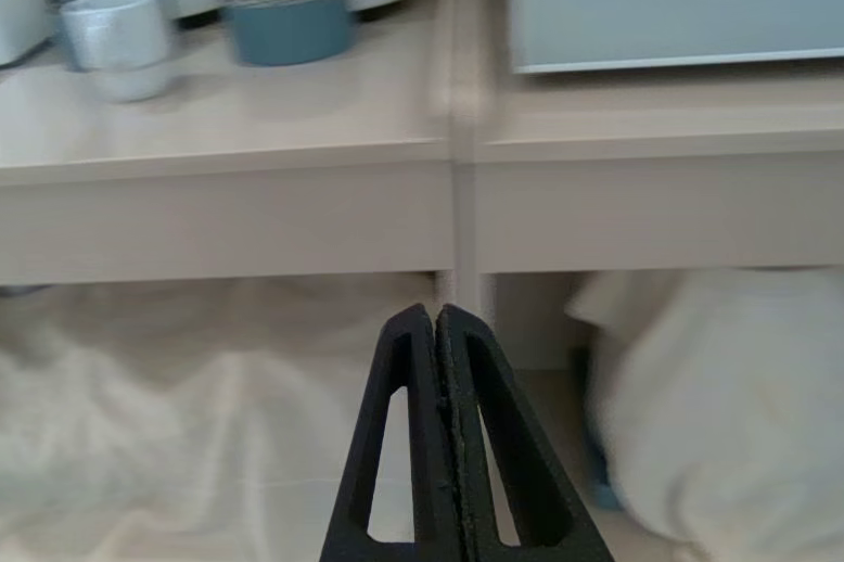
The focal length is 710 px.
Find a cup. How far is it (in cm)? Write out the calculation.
Pixel: (120, 43)
Edge pixels: (73, 55), (176, 35)
Size in pixels = sqrt((176 - 73)^2 + (55 - 35)^2) = 105 px
True size: about 8.4 cm
Distance from the camera = focal length * true size / size in pixels = 710 * 8.4 / 105 = 56.8 cm
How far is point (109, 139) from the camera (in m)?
0.521
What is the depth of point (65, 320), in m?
0.842
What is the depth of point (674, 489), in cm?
75.6
